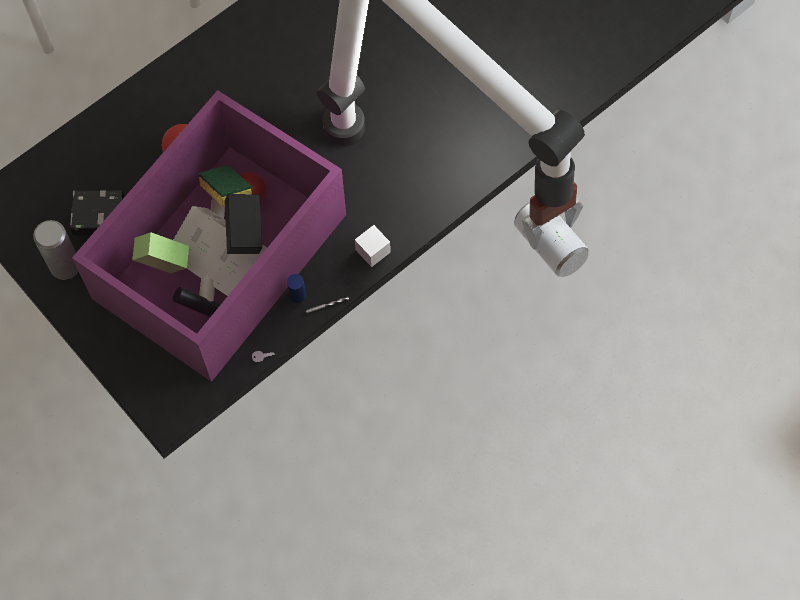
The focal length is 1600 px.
(1) From this vantage point, how far off is the block at (x=160, y=253) (m)? No need to be exact.
Solution: Its depth is about 2.6 meters.
(2) please estimate depth for the spot at pixel (x=766, y=153)
In m, please. No need to be exact.
Solution: About 3.8 meters.
(3) Kindly provide the distance between the spot at pixel (x=375, y=449) and the box at (x=92, y=209). In m, please. No need to be exact.
Solution: ~1.0 meters
(4) How far is the sponge at (x=223, y=183) located from the cylinder at (x=296, y=288) (m)? No need to be exact.
Solution: 0.2 meters
